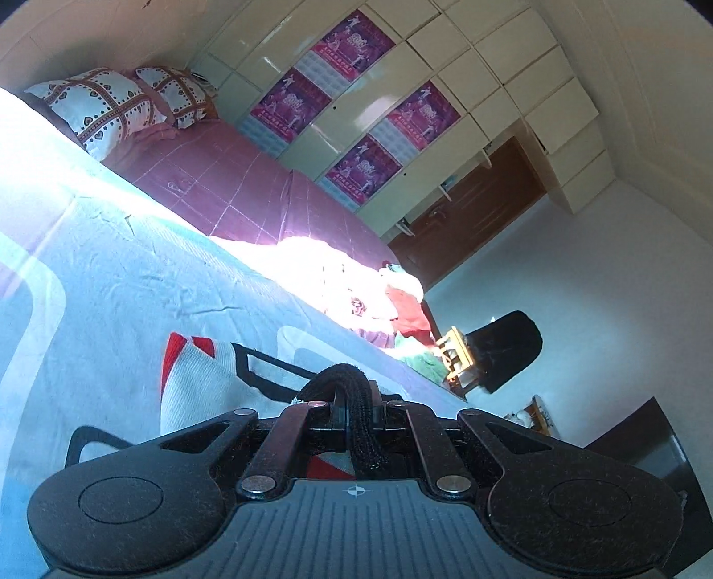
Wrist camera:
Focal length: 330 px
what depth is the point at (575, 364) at 2.34 metres
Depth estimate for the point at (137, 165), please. 0.79 metres
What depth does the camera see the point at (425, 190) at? 2.61 metres
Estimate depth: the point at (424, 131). 2.26 metres
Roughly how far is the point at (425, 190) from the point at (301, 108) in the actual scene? 1.20 metres
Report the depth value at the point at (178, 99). 1.08 metres
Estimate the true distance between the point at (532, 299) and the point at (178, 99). 3.18 metres
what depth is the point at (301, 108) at 2.03 metres
